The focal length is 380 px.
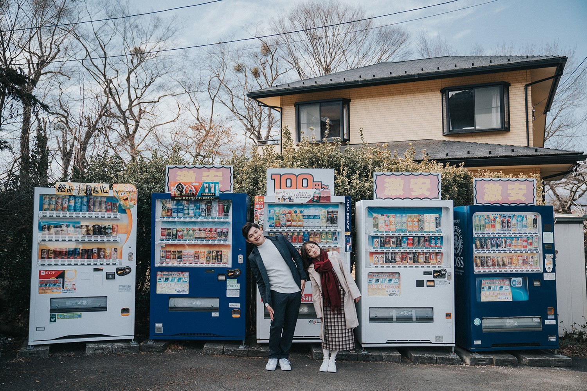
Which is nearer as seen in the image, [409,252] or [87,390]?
[87,390]

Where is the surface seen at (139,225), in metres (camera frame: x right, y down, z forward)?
(-2.56, 0.51, 6.31)

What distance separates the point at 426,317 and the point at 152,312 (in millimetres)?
3908

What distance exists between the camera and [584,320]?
20.0ft

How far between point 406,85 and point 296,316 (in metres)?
10.4

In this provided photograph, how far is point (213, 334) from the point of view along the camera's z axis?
539cm

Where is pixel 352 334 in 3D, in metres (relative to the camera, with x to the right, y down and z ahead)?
(0.75, 1.78, 4.82)

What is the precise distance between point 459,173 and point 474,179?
1739 millimetres

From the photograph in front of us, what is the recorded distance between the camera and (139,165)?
23.1 ft

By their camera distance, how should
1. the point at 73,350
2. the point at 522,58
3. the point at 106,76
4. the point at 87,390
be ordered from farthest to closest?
1. the point at 106,76
2. the point at 522,58
3. the point at 73,350
4. the point at 87,390

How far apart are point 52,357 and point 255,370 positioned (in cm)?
280

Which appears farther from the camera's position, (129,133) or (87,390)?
(129,133)

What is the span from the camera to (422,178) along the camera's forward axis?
219 inches

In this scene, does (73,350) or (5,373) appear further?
(73,350)

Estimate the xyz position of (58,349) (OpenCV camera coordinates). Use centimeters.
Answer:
(-335, 220, 539)

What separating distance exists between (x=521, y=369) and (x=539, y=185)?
4.79m

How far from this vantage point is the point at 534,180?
18.0 ft

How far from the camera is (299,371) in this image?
4758 mm

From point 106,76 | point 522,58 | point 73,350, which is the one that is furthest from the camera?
point 106,76

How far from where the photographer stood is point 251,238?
15.6 ft

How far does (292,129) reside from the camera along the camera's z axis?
14031 mm

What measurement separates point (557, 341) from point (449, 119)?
335 inches

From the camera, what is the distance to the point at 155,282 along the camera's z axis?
17.8ft
